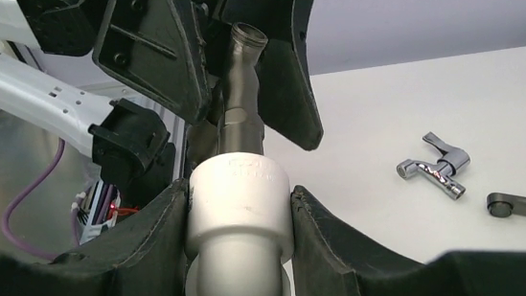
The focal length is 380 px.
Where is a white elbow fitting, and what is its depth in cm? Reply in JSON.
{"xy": [240, 242], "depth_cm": 11.5}
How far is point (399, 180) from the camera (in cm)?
50.3
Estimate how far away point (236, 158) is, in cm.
12.6
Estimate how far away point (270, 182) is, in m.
0.125
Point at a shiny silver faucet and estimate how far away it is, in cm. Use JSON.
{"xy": [454, 160], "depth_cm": 48.4}
